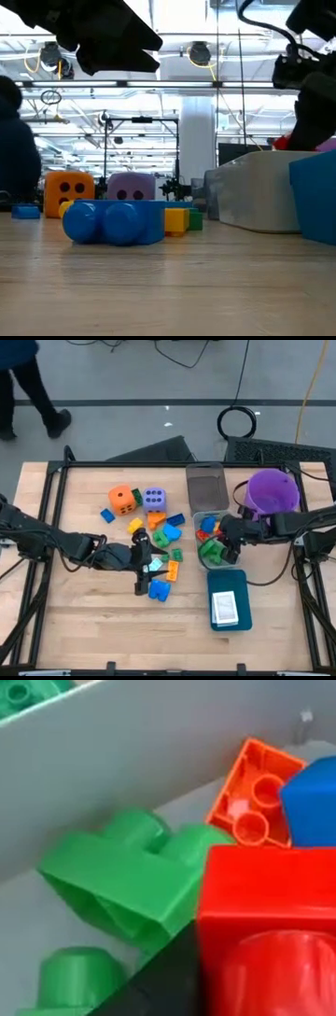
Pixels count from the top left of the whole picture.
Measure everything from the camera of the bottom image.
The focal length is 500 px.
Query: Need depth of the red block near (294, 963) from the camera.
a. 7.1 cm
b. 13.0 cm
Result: a
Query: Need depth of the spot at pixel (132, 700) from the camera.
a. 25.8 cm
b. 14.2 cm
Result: b
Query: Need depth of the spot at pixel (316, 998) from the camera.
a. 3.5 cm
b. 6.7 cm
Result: b
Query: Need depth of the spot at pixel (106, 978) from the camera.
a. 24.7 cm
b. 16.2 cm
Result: b
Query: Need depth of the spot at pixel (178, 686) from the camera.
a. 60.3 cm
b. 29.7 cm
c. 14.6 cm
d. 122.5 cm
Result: c
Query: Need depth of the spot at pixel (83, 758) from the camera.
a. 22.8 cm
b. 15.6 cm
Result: b
